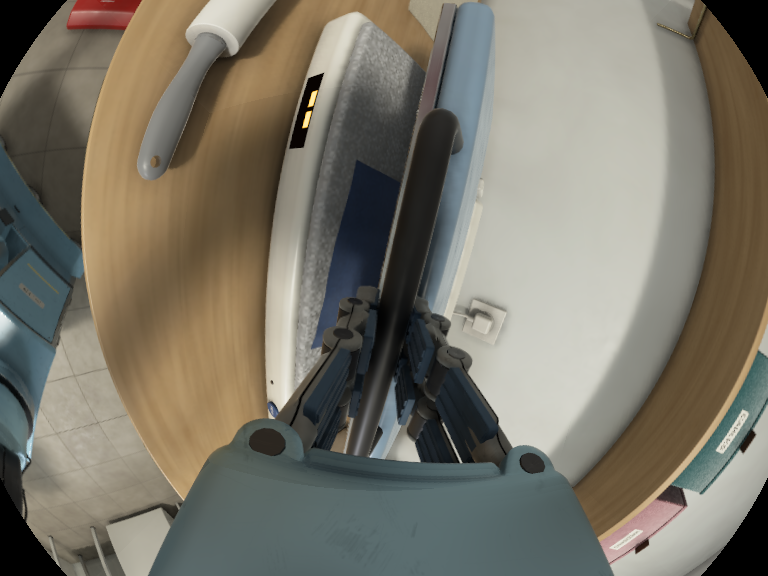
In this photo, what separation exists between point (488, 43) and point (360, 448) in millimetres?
308

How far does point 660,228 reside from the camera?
0.29m

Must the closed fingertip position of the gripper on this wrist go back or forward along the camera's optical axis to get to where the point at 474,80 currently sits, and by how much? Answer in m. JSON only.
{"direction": "back", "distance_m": 0.021}

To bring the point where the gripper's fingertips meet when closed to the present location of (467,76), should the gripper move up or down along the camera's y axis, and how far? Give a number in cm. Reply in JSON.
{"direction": "up", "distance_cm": 17.0}

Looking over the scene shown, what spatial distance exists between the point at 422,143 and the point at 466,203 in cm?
10.5

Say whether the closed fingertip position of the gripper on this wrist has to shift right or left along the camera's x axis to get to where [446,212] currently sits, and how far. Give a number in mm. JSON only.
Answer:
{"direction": "right", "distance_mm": 38}

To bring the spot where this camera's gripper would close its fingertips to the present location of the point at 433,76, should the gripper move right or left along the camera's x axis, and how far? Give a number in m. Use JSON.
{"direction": "right", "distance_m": 0.033}

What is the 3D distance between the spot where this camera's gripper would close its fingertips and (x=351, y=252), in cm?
13.9

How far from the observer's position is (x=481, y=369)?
1.861ft

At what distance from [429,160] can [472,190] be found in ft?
0.48

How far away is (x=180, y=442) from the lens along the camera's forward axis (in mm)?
217

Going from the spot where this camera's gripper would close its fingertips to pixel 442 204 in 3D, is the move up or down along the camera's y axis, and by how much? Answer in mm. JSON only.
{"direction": "up", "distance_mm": 82}

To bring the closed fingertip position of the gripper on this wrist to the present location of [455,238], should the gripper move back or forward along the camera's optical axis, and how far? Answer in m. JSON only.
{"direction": "forward", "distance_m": 0.037}

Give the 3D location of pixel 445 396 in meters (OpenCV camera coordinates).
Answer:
(0.022, 0.039, 0.086)

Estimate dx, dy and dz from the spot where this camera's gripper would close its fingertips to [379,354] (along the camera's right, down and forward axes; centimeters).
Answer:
(-0.4, 0.5, -1.1)

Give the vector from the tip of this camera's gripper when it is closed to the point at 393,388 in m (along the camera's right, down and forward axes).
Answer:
(0.006, 0.050, 0.050)

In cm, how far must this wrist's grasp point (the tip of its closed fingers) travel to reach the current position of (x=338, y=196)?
14.2

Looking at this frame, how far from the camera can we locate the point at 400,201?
0.546 feet

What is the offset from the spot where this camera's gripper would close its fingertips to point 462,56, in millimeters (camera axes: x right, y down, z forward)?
(52, -189, -25)

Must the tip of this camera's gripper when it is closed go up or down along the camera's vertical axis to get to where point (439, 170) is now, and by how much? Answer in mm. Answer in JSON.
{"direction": "up", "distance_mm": 83}
